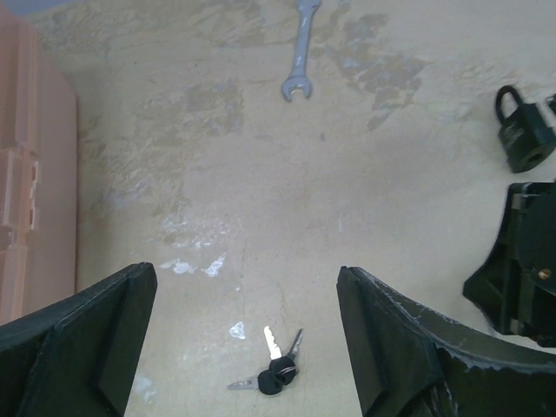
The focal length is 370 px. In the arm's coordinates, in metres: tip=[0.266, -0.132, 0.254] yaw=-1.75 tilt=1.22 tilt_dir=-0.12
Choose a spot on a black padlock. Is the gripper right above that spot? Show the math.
Black padlock: pixel (529, 141)
Spot straight below the gripper: (289, 323)
Offset right in the picture ≈ 0.237 m
Offset up in the picture ≈ 0.161 m
Picture right, in the arm's axes = (cos(yaw), sin(yaw)) = (cos(-1.75), sin(-1.75)) = (-0.178, -0.984)
Picture up, in the arm's axes = (-sin(yaw), cos(yaw)) = (0.984, -0.178)
Move = offset right × picture right + offset up × picture up = 0.237 × (-0.178, -0.984) + 0.161 × (0.984, -0.178) = (0.116, -0.262) m
New position = tip + move = (0.266, -0.132) + (0.116, -0.262) = (0.382, -0.394) m
Length of the move = √(0.116² + (-0.262)²) = 0.287 m
Lined up (within 0.02 m)? 0.287 ≥ 0.02, so no
